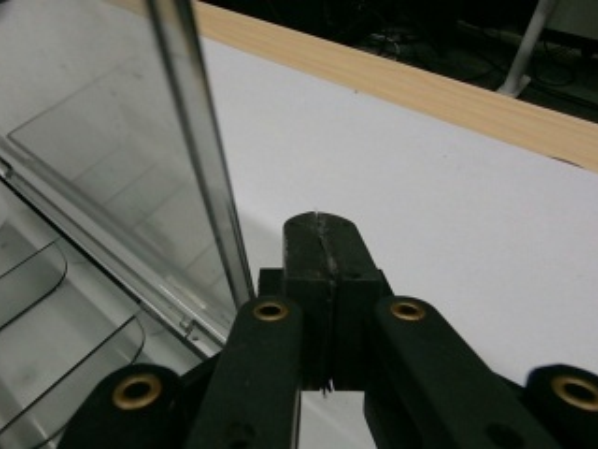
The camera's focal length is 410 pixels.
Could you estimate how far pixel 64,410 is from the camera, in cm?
about 15.0 cm
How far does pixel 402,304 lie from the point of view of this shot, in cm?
about 7.4 cm
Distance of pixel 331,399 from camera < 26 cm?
yes
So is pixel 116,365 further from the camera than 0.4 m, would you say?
no
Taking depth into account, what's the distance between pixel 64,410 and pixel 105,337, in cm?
about 3.1 cm
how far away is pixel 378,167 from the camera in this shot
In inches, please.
about 9.8 in
